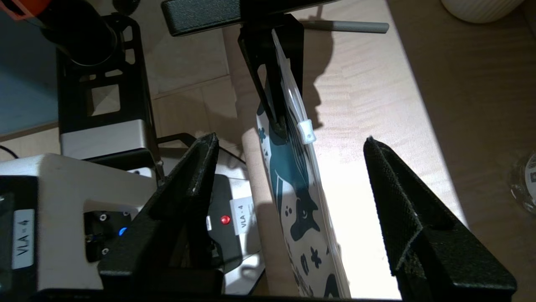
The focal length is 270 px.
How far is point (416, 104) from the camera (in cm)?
30.6
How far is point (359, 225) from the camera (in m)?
0.275
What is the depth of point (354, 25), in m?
0.327
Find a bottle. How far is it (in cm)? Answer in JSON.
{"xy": [523, 180], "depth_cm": 25.9}
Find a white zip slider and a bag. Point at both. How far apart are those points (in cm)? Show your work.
White zip slider: at (305, 131), depth ~ 14.3 cm
Bag: at (301, 197), depth ~ 17.0 cm
Offset across the image ~ 3.9 cm
Depth offset = 17.0 - 14.3 = 2.7 cm
Straight-line distance = sqrt(offset across the image**2 + depth offset**2) = sqrt(3.9**2 + 2.7**2) = 4.7 cm
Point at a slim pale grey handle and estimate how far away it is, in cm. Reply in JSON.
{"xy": [347, 27], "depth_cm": 32.9}
